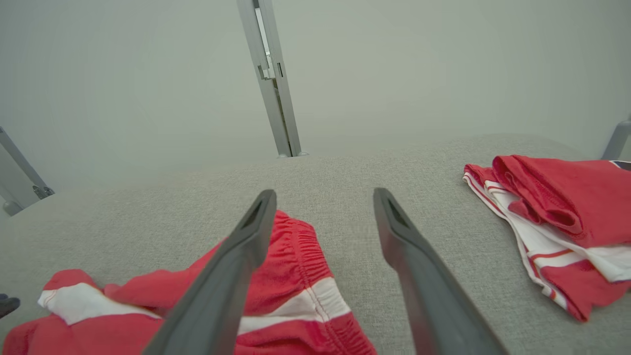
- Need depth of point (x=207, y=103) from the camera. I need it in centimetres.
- Around 71 cm.
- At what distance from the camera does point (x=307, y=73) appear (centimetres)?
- Its depth is about 65 cm.
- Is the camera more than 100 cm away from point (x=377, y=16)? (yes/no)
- No.
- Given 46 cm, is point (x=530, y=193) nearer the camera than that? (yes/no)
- Yes.
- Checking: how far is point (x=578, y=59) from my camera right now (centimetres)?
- 58 cm, roughly.
